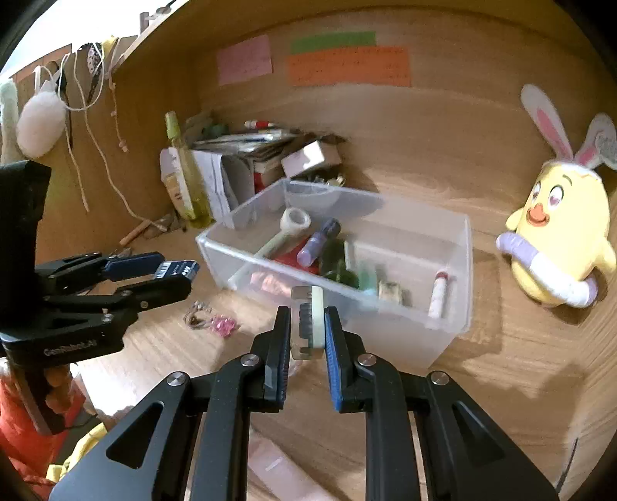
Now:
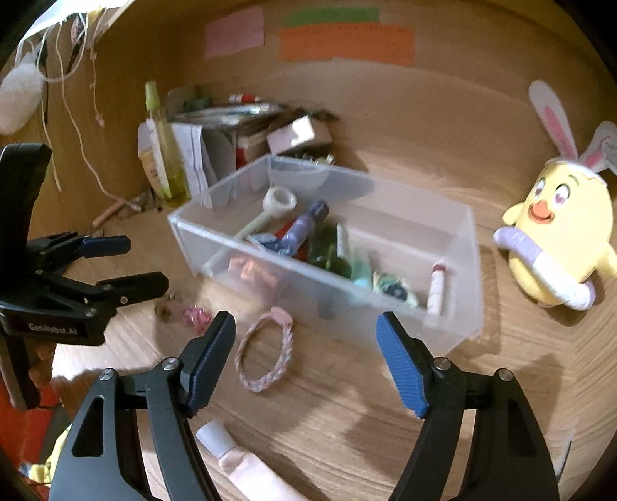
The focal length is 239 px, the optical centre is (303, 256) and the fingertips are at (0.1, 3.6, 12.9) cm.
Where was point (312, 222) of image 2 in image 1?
[325, 239]
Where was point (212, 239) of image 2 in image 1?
[235, 257]
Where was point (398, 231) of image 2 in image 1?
[404, 243]
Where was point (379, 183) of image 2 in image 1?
[385, 200]
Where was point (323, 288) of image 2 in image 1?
[335, 297]
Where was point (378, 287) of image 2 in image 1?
[383, 295]
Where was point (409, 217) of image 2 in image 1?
[413, 230]
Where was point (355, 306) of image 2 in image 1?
[364, 313]
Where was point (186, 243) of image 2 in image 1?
[212, 260]
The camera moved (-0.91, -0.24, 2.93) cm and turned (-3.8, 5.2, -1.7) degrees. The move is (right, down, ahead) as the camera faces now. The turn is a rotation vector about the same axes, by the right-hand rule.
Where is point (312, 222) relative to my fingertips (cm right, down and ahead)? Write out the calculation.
Match in image 1: (325, 239)
Lens distortion: small
Corrected for the turn = (325, 239) rotated by (3.8, -5.2, 1.7) degrees = (304, 223)
Parallax in x = 304 − 312 = -8 px, too small to triangulate
Depth by eye ≈ 25.9 cm
Right of the camera = (x − centre x) × depth / focal length = (312 − 303) × 25.9 / 239 = 1.0 cm
Down from the camera = (y − centre y) × depth / focal length = (222 − 256) × 25.9 / 239 = -3.7 cm
Offset = (right, down, depth) − fingertips = (1.0, -3.7, 25.9) − (0.1, 3.6, 12.9) = (0.9, -7.3, 13.0) cm
Would closing now pinch that exact spot? no
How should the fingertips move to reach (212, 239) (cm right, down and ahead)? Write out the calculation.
Match in image 1: (235, 257)
Lens distortion: small
Corrected for the turn = (235, 257) rotated by (3.8, -5.2, 1.7) degrees = (211, 238)
Parallax in x = 211 − 212 = -1 px, too small to triangulate
Depth by eye ≈ 17.5 cm
Right of the camera ≈ -7.1 cm
Down from the camera ≈ -1.3 cm
Offset = (right, down, depth) − fingertips = (-7.1, -1.3, 17.5) − (0.1, 3.6, 12.9) = (-7.2, -4.9, 4.6) cm
Would closing now pinch that exact spot? no
